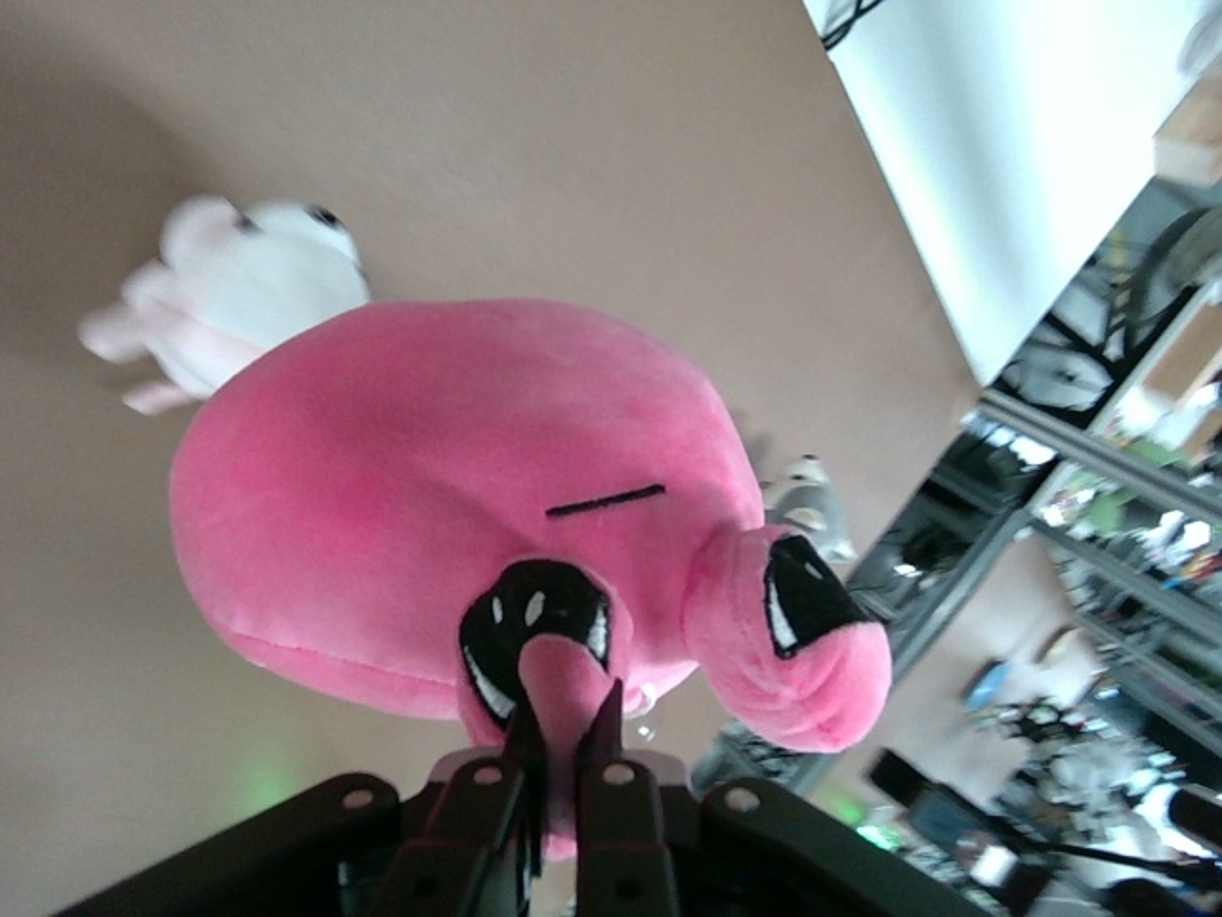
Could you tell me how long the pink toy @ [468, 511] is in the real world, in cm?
18.1 cm

